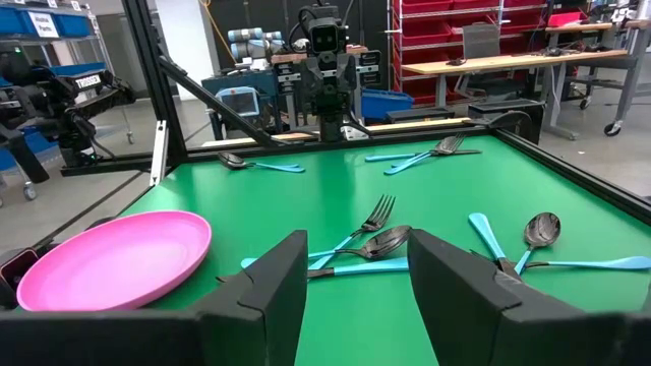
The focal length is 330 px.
From the camera's view, which side of the gripper is the blue handle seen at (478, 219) on, left or right?

right

To push the blue handle off the farther of the photo's left and right edges, which side of it do I poke, right or left?

right

